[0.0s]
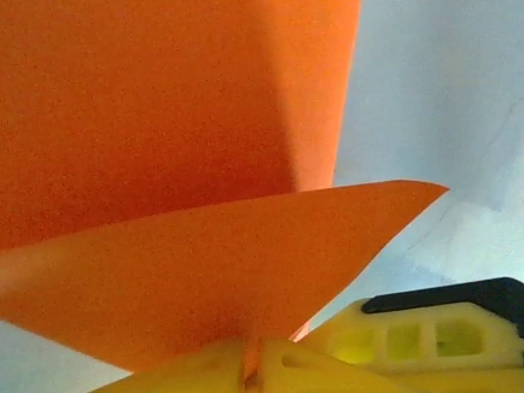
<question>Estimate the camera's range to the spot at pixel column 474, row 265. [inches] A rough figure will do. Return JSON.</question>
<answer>{"answer_in": 9}</answer>
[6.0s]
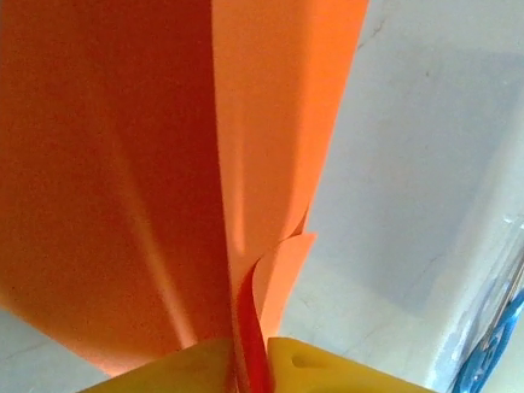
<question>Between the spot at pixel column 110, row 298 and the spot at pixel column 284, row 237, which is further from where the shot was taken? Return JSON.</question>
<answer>{"answer": "spot at pixel column 284, row 237"}</answer>
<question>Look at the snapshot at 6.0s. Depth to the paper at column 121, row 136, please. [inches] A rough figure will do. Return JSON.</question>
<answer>{"answer_in": 3}</answer>
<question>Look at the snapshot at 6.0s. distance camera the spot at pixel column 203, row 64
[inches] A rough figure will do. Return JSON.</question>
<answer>{"answer_in": 4}</answer>
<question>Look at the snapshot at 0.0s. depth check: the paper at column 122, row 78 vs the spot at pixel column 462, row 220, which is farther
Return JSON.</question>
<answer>{"answer": "spot at pixel column 462, row 220"}</answer>
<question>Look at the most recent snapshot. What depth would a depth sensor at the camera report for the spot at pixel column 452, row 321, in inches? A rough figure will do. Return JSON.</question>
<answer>{"answer_in": 14}</answer>
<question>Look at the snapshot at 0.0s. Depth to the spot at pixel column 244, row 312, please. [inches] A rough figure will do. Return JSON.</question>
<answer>{"answer_in": 3}</answer>
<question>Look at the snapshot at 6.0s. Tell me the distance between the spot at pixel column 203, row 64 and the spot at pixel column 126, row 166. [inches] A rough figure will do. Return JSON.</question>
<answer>{"answer_in": 1}</answer>
